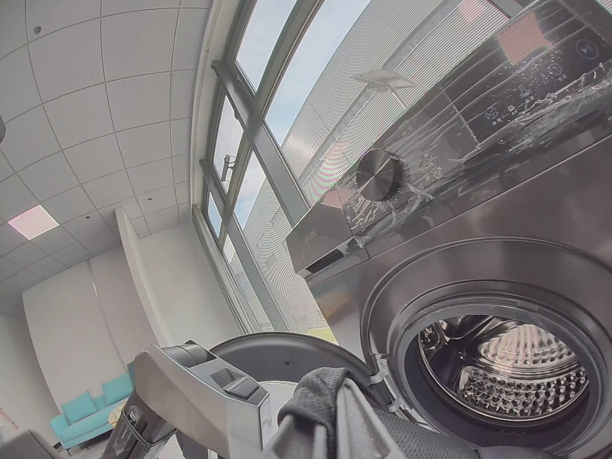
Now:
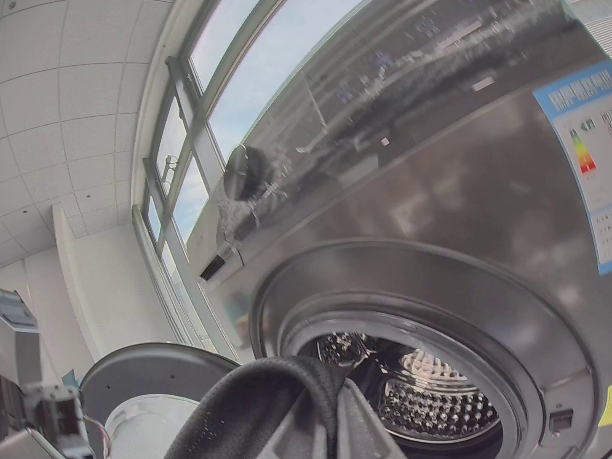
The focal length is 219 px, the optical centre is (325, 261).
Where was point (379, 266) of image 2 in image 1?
[512, 257]
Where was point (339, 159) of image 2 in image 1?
[487, 170]
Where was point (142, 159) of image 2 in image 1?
[199, 160]
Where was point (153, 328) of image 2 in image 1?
[216, 316]
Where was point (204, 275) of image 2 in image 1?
[312, 267]
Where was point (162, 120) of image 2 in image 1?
[216, 121]
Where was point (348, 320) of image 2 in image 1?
[477, 304]
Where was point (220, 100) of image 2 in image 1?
[275, 97]
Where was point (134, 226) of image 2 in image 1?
[195, 224]
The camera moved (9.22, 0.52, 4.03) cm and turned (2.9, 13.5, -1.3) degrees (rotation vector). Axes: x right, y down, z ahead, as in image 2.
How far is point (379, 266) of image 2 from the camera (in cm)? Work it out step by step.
Same point in image 1: (512, 257)
Lens distortion: too large to triangulate
Depth by eye ≈ 16.7 cm
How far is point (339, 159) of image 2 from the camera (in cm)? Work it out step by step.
Same point in image 1: (487, 170)
Lens distortion: too large to triangulate
Depth by eye ≈ 14.5 cm
